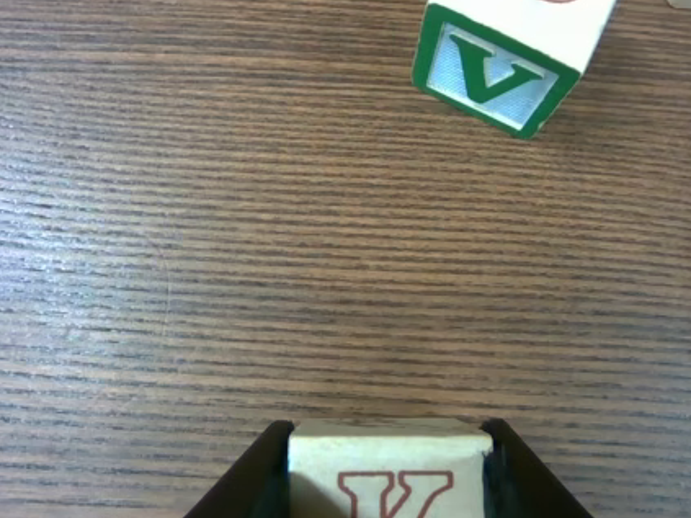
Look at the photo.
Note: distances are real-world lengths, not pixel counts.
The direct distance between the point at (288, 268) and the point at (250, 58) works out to five centimetres.
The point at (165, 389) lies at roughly eleven centimetres from the camera.
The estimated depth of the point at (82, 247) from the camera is eleven centimetres.
